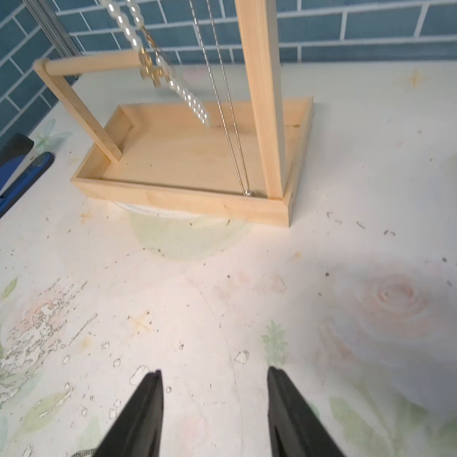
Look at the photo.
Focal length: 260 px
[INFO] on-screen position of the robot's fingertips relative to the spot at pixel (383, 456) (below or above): above
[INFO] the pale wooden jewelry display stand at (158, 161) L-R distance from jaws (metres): left: 0.08
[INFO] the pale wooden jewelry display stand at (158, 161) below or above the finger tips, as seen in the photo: above
